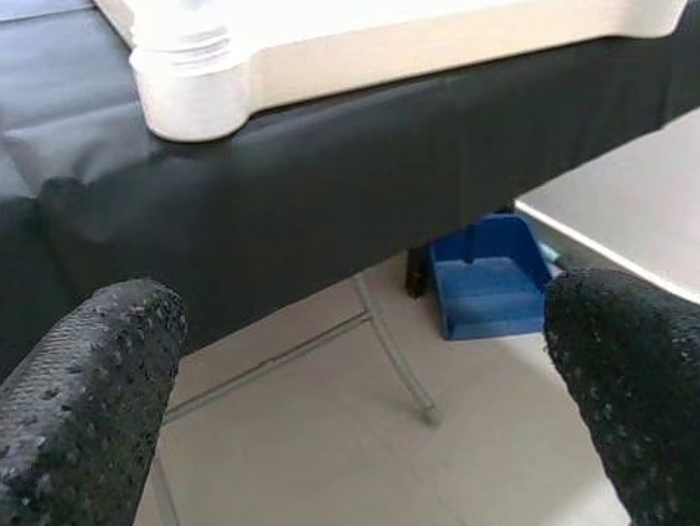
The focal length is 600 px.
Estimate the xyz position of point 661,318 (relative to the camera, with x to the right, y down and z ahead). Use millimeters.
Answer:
(42, 7, 81)

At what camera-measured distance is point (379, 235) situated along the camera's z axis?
39.3 centimetres

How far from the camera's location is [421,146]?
376 millimetres

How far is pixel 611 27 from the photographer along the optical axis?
17.47 inches

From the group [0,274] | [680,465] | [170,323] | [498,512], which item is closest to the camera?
[680,465]

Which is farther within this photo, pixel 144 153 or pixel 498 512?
pixel 498 512

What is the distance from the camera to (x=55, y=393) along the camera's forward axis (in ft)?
0.212

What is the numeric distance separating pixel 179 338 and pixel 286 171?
0.237 metres

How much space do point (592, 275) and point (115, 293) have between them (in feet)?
0.247

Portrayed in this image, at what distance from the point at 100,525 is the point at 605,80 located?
1.579 ft

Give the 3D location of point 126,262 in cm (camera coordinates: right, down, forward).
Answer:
(-11.4, -0.1, 29.7)

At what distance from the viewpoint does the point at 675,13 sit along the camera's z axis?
454 mm

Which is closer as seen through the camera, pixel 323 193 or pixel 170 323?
pixel 170 323

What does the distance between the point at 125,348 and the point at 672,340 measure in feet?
0.233

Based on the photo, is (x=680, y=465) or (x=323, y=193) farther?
(x=323, y=193)

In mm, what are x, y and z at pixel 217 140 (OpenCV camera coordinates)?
(-73, -68, 317)

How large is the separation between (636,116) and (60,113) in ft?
1.468

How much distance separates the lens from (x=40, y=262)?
27.8 centimetres

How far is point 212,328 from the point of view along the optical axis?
0.352m

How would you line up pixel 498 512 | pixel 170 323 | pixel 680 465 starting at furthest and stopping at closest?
pixel 498 512 > pixel 170 323 > pixel 680 465

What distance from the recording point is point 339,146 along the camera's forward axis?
0.341 metres

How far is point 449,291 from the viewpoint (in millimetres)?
1154
